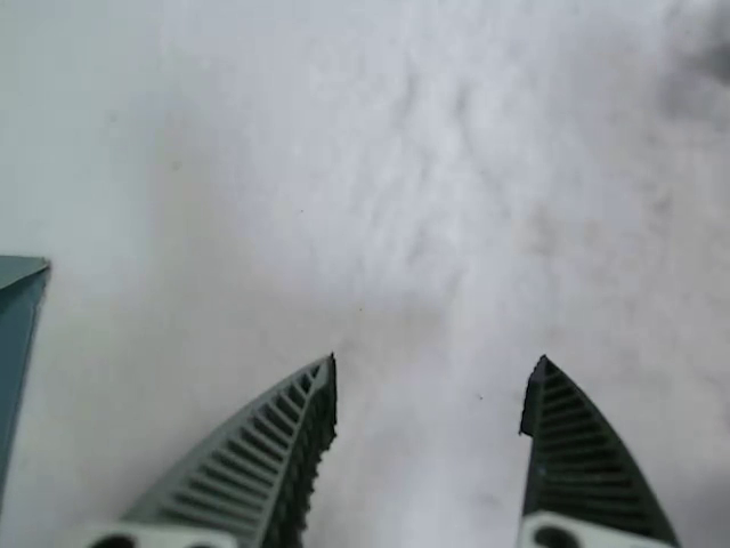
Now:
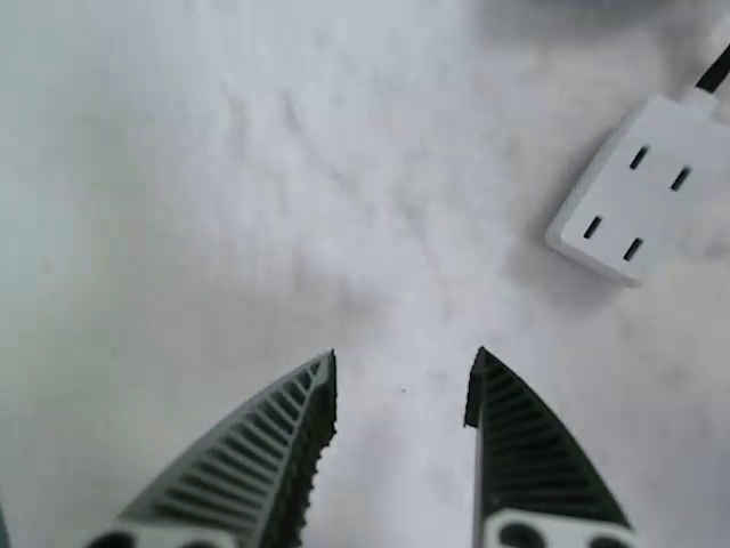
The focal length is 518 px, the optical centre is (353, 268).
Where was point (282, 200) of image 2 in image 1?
[425, 178]
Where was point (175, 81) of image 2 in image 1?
[366, 42]
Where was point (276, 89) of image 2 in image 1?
[458, 80]
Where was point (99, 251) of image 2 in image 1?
[229, 164]
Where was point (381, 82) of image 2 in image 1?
[559, 107]
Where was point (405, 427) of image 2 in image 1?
[468, 439]
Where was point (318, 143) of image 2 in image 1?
[480, 139]
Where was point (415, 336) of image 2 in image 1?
[511, 350]
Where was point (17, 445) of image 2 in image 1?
[57, 319]
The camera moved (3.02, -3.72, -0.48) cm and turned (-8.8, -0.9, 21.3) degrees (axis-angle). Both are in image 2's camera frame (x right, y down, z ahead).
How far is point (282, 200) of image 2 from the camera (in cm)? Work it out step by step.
In image 1: (425, 178)
Lens distortion: small
Corrected for the turn = (425, 178) rotated by (8.8, 0.9, -21.3) degrees = (382, 72)
Disparity in y = 72 − 200 = -128 px
Pixels from centre = 72 − 268 = -196 px
Depth = (focal length × move down − pixels from centre × move ahead) ÷ disparity = (518 × (-3.72) − (-196) × (-0.48)) ÷ (-128) = (-1926.96 − 94.08) ÷ (-128) = -2021.04 ÷ (-128) = 15.8 cm
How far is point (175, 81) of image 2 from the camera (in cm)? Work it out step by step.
In image 1: (366, 42)
Lens distortion: small
Corrected for the turn = (366, 42) rotated by (8.8, 0.9, -21.3) degrees = (270, -48)
Disparity in y = -48 − 81 = -129 px
Pixels from centre = -48 − 268 = -316 px
Depth = (focal length × move down − pixels from centre × move ahead) ÷ disparity = (518 × (-3.72) − (-316) × (-0.48)) ÷ (-129) = (-1926.96 − 151.68) ÷ (-129) = -2078.64 ÷ (-129) = 16.1 cm
